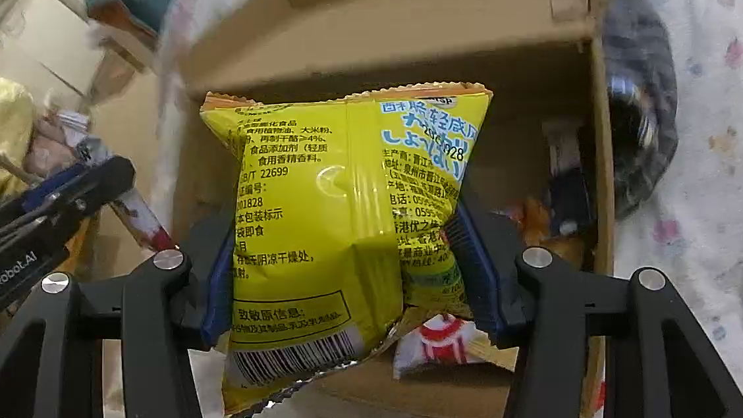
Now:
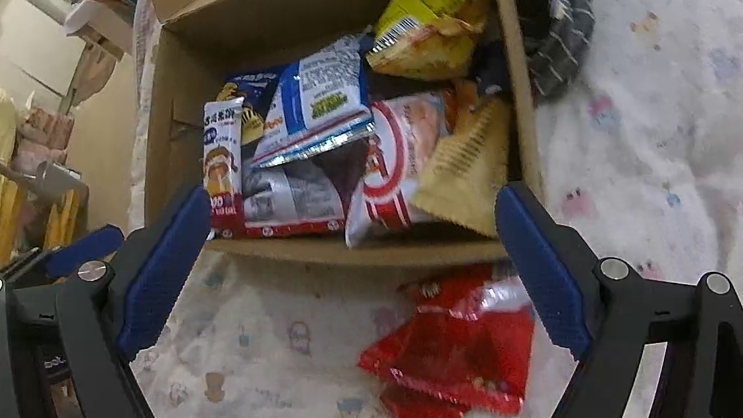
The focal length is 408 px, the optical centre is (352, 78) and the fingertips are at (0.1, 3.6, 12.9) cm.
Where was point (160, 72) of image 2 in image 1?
[183, 144]
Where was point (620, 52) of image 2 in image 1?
[694, 171]
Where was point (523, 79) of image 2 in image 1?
[610, 225]
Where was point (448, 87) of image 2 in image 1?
[518, 208]
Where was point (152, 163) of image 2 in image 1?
[174, 237]
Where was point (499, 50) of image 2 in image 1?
[580, 178]
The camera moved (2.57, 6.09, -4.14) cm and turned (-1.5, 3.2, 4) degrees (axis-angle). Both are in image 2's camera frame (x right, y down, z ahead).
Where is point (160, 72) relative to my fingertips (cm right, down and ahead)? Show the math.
Match in image 1: (183, 144)
Lens distortion: too large to triangulate
Depth ≈ 32.2 cm
Right of the camera ≈ -16.5 cm
Down from the camera ≈ -0.5 cm
From the fingertips = (right, down, depth) − fingertips = (-16.5, -0.5, 32.2) − (0.1, 3.6, 12.9) = (-16.6, -4.1, 19.3) cm
Is that point where the fingertips would close? no
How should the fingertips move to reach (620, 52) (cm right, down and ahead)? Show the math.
Match in image 1: (694, 171)
Lens distortion: too large to triangulate
Depth ≈ 25.1 cm
Right of the camera ≈ 19.6 cm
Down from the camera ≈ -1.9 cm
From the fingertips = (right, down, depth) − fingertips = (19.6, -1.9, 25.1) − (0.1, 3.6, 12.9) = (19.5, -5.5, 12.2) cm
Is that point where the fingertips would close? no
